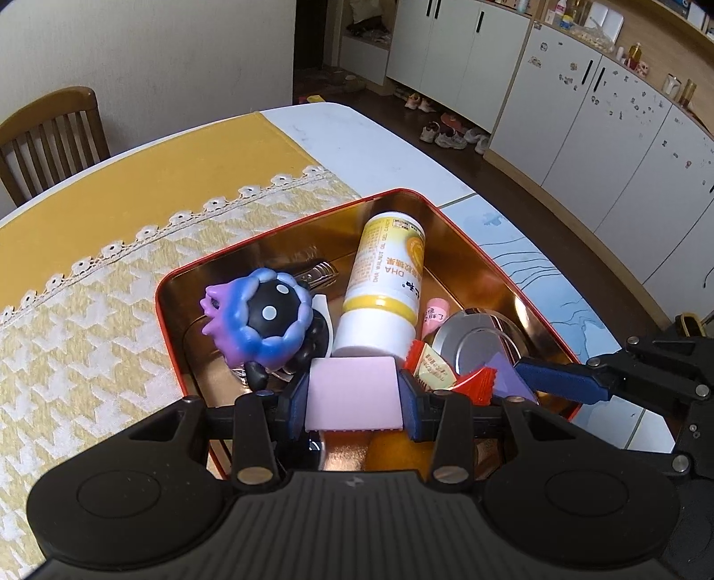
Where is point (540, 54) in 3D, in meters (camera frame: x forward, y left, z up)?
(1.148, -0.941, 1.229)

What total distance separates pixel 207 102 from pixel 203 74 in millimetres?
106

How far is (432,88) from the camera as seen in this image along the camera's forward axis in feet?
6.029

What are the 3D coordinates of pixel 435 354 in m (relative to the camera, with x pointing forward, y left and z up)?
(0.160, -0.040, -0.028)

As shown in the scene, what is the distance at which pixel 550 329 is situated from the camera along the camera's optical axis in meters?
0.166

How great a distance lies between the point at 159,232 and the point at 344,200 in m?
0.169

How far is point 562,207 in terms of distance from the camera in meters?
1.522

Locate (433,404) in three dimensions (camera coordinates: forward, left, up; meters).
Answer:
(0.105, -0.026, -0.035)

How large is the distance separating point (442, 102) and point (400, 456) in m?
2.234

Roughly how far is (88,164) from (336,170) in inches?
32.52

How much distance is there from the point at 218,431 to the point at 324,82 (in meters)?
2.741

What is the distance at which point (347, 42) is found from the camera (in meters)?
2.157

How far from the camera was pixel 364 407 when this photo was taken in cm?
13.6

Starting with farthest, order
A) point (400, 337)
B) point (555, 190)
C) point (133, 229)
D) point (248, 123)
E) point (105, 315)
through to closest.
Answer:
point (555, 190)
point (248, 123)
point (133, 229)
point (105, 315)
point (400, 337)

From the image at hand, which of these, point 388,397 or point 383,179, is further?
point 383,179

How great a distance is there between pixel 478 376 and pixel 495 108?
195.6cm

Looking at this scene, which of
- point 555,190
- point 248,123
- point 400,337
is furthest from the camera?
point 555,190

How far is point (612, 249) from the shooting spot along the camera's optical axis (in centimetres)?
135.2

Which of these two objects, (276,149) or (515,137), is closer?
(276,149)

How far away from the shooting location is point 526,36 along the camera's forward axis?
114.0 centimetres

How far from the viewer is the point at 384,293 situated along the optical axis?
0.584 feet

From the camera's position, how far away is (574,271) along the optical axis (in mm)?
1355

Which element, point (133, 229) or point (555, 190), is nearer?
point (133, 229)
